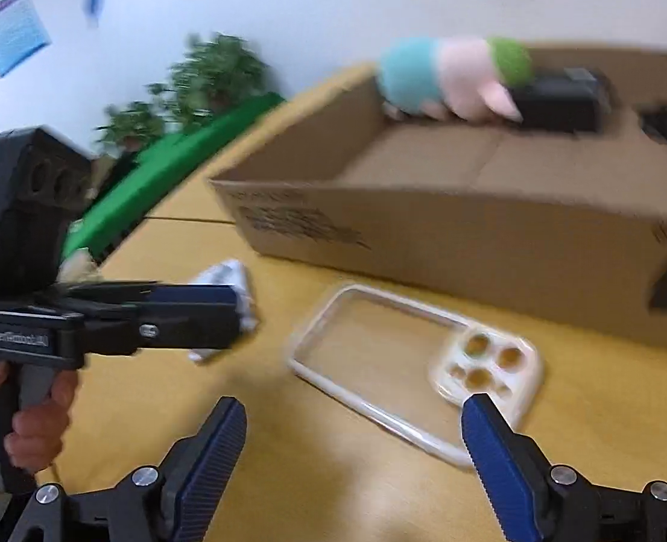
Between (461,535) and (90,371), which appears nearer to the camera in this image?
(461,535)

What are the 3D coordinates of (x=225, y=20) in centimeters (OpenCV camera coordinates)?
(-42.4, -97.6, 115.3)

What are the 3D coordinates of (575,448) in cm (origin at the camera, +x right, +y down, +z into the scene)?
(10.9, 7.9, 12.8)

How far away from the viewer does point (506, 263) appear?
0.176 m

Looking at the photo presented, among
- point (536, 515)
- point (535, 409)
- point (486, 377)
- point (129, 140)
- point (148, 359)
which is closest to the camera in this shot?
point (536, 515)

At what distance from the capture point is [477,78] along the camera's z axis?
13.16 inches

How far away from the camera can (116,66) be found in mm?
1784

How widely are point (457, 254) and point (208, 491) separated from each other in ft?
0.552

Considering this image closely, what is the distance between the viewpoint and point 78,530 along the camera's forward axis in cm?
5.0

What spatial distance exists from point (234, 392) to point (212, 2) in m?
1.481

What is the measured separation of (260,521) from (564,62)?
1.710 feet

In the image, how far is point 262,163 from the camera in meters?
0.352

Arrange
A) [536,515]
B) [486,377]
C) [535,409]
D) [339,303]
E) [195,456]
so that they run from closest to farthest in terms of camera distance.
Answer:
1. [536,515]
2. [195,456]
3. [535,409]
4. [486,377]
5. [339,303]

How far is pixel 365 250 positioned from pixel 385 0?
36.97 inches

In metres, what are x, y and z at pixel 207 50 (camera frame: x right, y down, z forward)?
(-0.482, -0.839, 1.169)

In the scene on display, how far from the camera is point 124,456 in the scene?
238 mm

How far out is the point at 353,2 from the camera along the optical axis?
872mm

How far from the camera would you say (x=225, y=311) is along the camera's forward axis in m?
0.148

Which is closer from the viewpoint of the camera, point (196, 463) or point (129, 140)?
point (196, 463)

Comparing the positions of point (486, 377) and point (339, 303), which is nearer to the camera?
point (486, 377)

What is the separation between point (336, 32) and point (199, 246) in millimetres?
908

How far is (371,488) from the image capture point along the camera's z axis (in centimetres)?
15.8

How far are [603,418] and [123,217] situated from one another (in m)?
1.185
